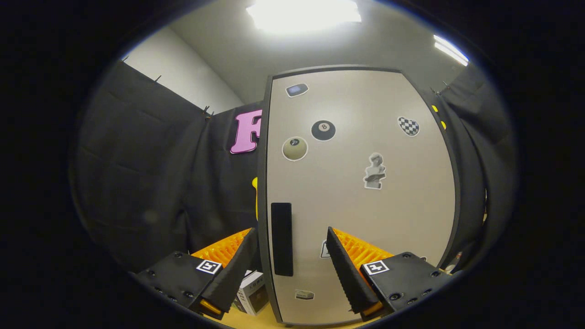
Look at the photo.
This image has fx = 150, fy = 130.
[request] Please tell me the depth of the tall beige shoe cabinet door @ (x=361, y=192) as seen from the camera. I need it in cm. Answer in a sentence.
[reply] The tall beige shoe cabinet door @ (x=361, y=192) lies at roughly 22 cm from the camera.
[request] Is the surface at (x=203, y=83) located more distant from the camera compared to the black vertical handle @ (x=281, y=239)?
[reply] yes
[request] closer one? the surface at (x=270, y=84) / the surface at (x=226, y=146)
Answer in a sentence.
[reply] Of the surface at (x=270, y=84) and the surface at (x=226, y=146), nearest the camera position is the surface at (x=270, y=84).
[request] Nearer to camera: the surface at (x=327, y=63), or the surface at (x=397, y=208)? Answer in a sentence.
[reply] Of the surface at (x=327, y=63) and the surface at (x=397, y=208), the lower depth value goes to the surface at (x=397, y=208).
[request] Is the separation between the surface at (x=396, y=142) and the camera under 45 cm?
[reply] yes
